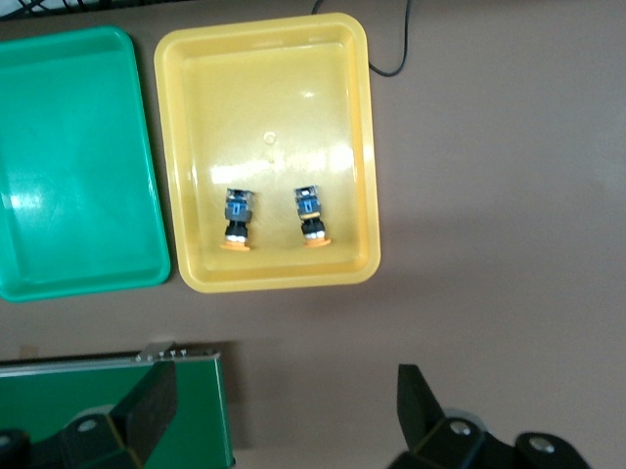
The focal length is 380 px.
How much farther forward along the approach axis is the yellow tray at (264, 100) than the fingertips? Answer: 35.7 centimetres
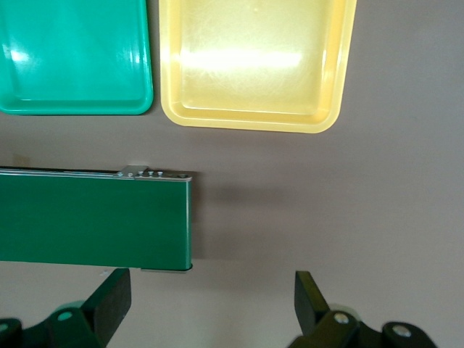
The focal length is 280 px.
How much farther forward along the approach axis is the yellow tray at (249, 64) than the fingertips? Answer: 28.2 centimetres
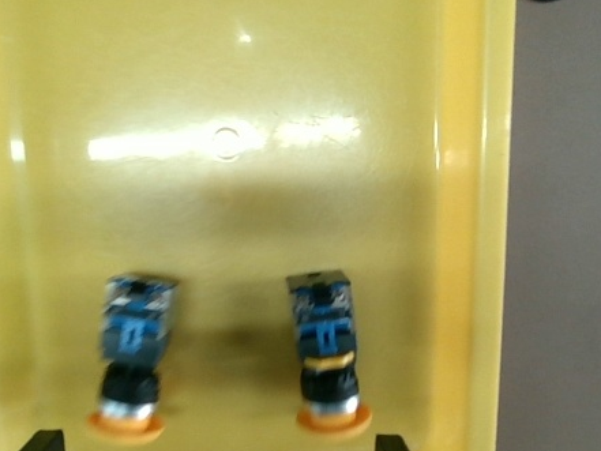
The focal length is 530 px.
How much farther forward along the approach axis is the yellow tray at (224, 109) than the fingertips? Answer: 11.6 centimetres
